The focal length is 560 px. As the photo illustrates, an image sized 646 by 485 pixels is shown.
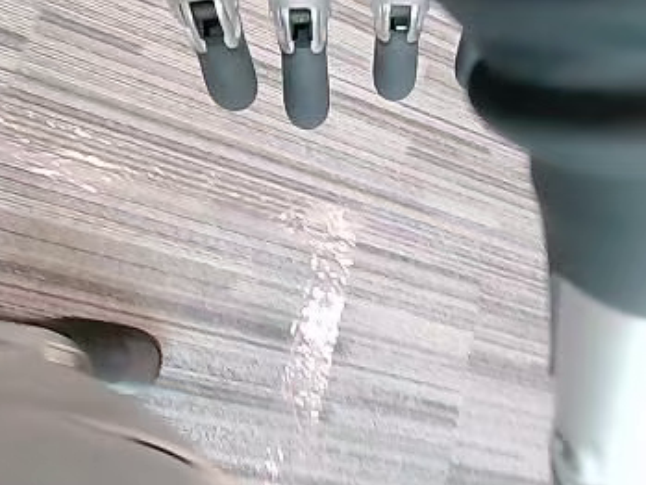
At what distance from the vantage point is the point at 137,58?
545 mm

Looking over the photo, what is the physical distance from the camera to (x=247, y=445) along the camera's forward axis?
572 millimetres

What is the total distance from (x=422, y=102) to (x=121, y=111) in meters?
0.33

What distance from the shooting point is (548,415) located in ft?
2.25

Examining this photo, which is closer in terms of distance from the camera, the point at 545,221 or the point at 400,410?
the point at 545,221

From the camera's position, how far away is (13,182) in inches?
20.11

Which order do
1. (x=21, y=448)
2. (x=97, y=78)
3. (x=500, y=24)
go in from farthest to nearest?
(x=97, y=78)
(x=21, y=448)
(x=500, y=24)

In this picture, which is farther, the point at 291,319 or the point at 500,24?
the point at 291,319

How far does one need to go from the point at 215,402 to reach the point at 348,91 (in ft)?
1.16

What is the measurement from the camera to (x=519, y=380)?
0.68m

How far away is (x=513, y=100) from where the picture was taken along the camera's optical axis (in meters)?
0.06

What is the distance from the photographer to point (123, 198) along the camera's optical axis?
1.764 feet

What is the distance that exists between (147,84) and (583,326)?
543 millimetres

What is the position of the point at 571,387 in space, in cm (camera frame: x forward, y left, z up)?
(7.7, -3.4, -1.9)

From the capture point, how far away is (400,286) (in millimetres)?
629

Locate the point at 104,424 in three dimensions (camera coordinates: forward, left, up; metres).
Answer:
(0.244, 0.090, -0.074)

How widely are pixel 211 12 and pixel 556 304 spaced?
4.13 inches

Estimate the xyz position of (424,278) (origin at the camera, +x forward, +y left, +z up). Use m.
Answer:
(0.639, -0.117, -0.039)

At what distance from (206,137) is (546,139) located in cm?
53.2

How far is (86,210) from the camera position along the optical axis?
52.8cm

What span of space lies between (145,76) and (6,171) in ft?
0.50

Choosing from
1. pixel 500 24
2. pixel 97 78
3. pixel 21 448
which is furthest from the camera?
pixel 97 78

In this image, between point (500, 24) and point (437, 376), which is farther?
point (437, 376)
